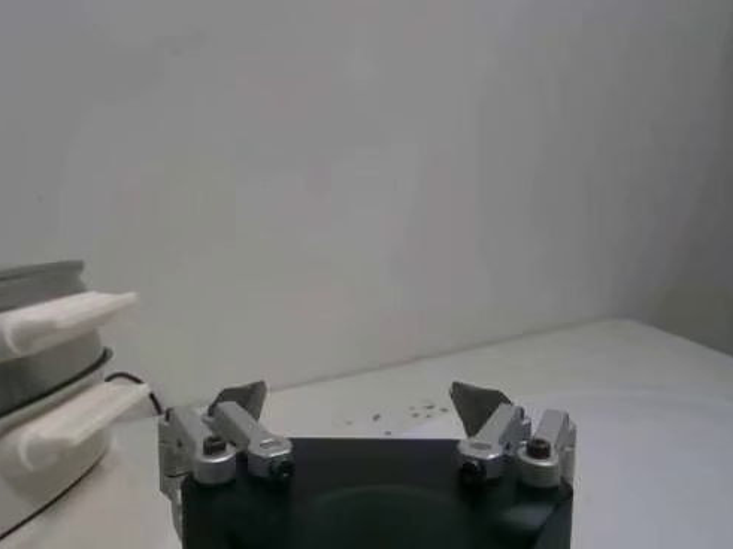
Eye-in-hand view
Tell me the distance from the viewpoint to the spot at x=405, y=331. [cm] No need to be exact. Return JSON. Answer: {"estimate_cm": 64}
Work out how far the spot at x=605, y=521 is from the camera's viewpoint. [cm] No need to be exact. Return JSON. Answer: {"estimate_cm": 29}
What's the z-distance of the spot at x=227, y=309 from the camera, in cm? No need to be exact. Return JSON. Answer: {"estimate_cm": 63}
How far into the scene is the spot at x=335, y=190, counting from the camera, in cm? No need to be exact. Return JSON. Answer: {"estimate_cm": 62}
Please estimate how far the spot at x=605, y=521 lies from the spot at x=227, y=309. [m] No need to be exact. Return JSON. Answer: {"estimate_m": 0.48}
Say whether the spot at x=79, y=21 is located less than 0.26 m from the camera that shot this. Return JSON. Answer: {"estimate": false}
